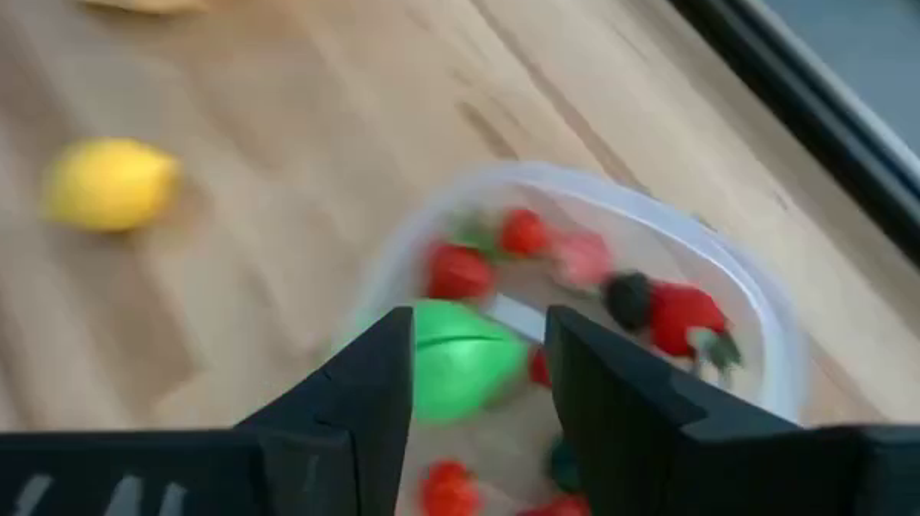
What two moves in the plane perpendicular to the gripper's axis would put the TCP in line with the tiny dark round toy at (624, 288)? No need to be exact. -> Right: 7 centimeters and down: 4 centimeters
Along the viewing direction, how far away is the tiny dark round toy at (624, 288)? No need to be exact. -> 22 centimeters
